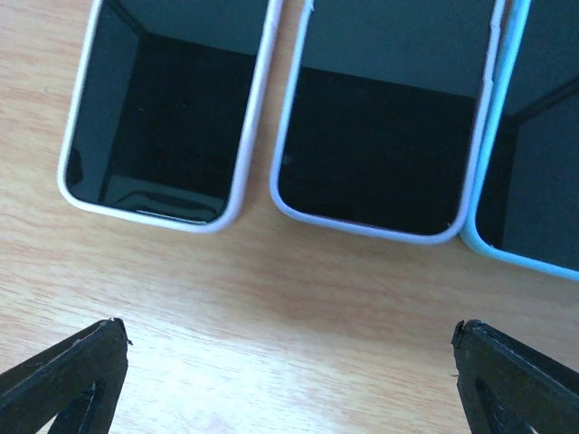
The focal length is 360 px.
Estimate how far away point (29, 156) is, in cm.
15.5
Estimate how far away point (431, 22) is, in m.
0.14
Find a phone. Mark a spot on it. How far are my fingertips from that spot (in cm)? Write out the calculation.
Where the fingertips would meet: at (289, 340), depth ~ 9.5 cm
Phone: at (172, 79), depth ~ 14.2 cm
Forward = object depth - fingertip depth = 14.2 - 9.5 = 4.7 cm
Right of the fingertips ~ -4.6 cm
Down from the fingertips ~ -8.8 cm
Total distance = sqrt(forward**2 + right**2 + down**2) = sqrt(4.7**2 + (-4.6)**2 + (-8.8)**2) = 11.0 cm
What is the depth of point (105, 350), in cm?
8.5
